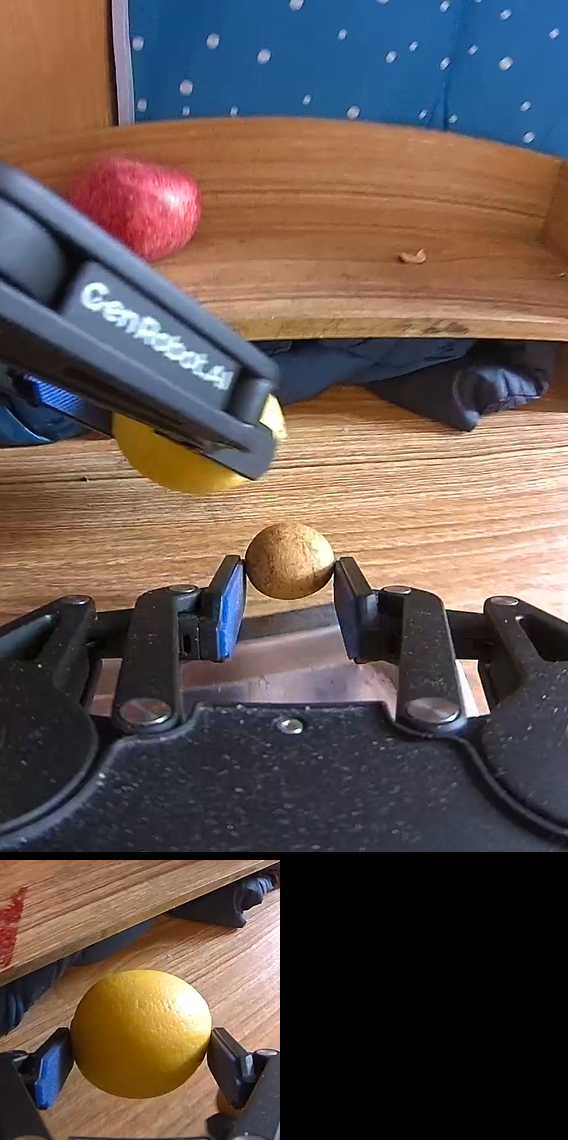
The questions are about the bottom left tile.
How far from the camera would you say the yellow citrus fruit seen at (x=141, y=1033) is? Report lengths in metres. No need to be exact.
0.13 metres, roughly.

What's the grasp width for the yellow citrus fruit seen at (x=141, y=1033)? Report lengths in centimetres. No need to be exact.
About 5 centimetres across.

